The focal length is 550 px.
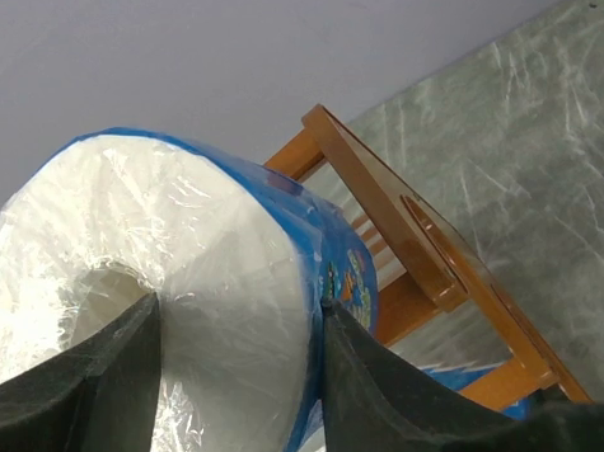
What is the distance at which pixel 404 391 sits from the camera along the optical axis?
82mm

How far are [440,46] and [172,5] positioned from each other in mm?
259

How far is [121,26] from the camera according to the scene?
38.8cm

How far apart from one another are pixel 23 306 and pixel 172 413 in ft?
0.18

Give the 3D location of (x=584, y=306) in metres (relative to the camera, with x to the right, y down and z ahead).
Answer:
(0.225, 0.065, 0.456)

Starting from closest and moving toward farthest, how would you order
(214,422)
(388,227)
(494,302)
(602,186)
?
(214,422), (388,227), (494,302), (602,186)

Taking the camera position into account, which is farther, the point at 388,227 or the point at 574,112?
the point at 574,112

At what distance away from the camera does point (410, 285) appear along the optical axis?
218mm

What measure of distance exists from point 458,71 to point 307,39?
0.17 meters

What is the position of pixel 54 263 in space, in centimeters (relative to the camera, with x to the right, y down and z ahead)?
(-6.9, 1.0, 14.7)

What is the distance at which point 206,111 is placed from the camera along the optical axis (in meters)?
0.51

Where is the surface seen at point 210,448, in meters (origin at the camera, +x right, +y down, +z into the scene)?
(-0.023, 0.055, 0.134)

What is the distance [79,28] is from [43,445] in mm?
378

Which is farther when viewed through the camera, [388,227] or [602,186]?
[602,186]

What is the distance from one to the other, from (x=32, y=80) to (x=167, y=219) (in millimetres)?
340

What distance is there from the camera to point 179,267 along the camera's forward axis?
135mm

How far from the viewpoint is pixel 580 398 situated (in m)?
0.42

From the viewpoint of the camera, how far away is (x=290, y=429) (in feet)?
0.42

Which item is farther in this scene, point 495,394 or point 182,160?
point 495,394

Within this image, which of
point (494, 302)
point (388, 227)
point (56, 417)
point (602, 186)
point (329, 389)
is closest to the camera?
point (56, 417)

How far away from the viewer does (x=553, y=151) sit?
1.610 ft

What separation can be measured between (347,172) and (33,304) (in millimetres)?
131

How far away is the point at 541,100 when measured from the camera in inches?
19.85
